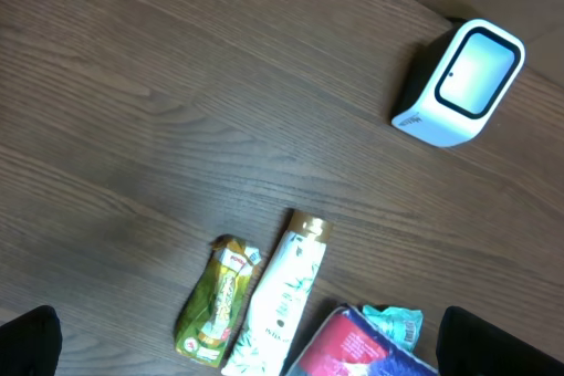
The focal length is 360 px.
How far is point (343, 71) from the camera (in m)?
0.45
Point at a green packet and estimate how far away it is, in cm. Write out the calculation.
Location: (208, 316)
Endpoints: (192, 357), (239, 239)
Span in the image = √((239 - 192)² + (357 - 239)²) = 127 px
Real span ≈ 13.6 cm
Distance from the camera = focal length × real span / span in the image = 360 × 13.6 / 127 = 38.6 cm
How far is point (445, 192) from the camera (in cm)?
48.0
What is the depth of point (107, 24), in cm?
39.5
